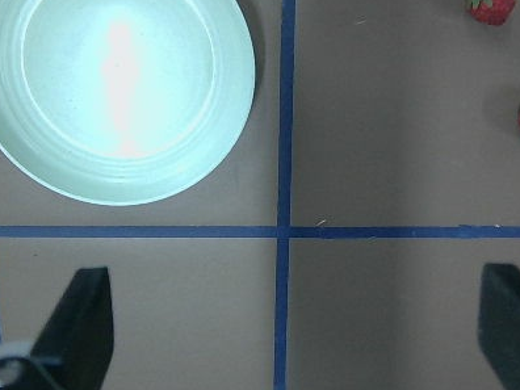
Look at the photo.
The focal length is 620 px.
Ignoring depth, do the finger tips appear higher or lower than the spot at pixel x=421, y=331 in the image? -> Higher
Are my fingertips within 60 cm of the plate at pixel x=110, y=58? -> Yes
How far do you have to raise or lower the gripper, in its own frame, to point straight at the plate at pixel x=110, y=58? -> Up: 2.9 cm
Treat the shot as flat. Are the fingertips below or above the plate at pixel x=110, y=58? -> Below
